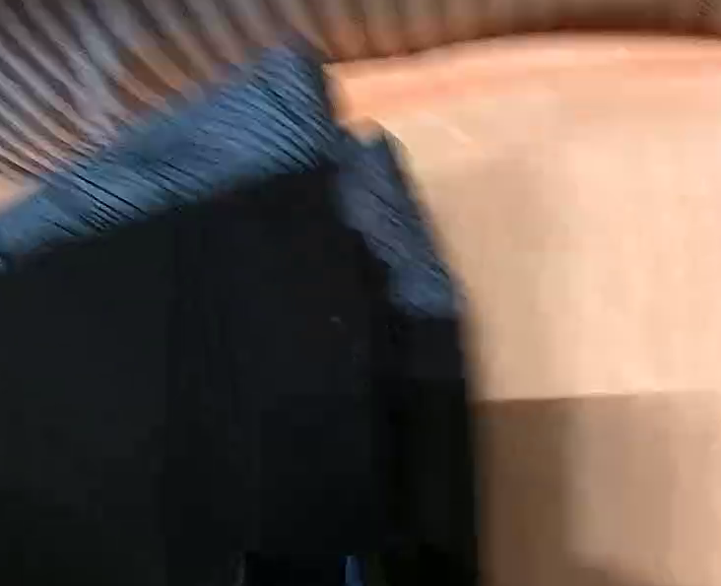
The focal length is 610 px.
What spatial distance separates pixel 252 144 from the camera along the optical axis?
0.484 ft

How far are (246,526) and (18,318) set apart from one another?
99mm

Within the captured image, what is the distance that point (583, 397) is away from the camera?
0.159 meters

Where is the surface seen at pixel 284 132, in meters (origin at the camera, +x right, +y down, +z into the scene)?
(-0.018, -0.040, 0.146)

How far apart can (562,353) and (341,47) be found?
0.419 feet

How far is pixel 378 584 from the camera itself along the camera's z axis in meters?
0.095

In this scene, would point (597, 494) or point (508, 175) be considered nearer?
point (597, 494)

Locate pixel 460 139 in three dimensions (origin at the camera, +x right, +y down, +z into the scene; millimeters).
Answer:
(34, -53, 200)

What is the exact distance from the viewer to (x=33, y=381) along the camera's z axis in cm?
15.3

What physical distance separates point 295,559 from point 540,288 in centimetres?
10.6

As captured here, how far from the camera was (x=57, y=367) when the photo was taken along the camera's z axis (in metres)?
0.151

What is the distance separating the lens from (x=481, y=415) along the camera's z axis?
167 mm

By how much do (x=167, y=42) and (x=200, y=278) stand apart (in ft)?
0.354

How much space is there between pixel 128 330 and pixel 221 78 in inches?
4.64

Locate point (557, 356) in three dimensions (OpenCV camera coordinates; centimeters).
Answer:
(5.6, 1.6, 16.6)

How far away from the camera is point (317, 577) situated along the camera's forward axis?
0.112 metres

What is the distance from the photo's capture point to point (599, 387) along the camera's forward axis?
6.25 inches

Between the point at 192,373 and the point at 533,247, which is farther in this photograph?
the point at 533,247

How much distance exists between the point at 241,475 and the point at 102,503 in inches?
1.64

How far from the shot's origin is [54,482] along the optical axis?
141mm
